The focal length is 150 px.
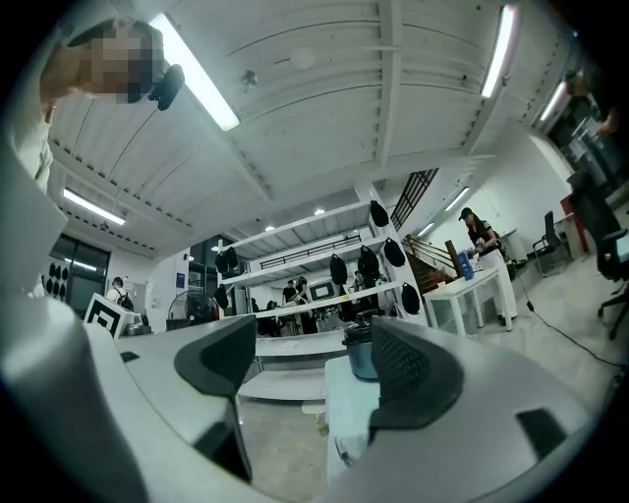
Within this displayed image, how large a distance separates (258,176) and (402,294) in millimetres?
2373

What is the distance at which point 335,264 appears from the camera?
4.109ft

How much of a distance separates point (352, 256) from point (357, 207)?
0.564 m

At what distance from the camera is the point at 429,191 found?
137.18 inches

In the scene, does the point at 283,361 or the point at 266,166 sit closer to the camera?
the point at 283,361

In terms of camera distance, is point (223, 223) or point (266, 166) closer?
point (266, 166)

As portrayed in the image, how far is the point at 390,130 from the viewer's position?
1.480 meters

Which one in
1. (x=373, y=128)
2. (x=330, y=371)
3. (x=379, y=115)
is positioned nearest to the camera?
(x=330, y=371)

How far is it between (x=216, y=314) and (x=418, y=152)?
723.0 cm

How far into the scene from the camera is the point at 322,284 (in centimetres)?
149.9

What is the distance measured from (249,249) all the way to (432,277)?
234.4 cm

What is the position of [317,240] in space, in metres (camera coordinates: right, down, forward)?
(0.088, -0.104, 2.124)

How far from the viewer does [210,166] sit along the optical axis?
65.53 inches

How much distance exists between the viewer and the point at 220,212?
2595 millimetres

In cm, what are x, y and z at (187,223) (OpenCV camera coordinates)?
(-260.6, -50.1, 255.9)

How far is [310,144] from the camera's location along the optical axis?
70.47 inches

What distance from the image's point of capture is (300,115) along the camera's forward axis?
137.9 centimetres

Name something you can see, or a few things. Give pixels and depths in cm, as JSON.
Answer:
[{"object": "cooker", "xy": [361, 357], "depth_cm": 49.4}]
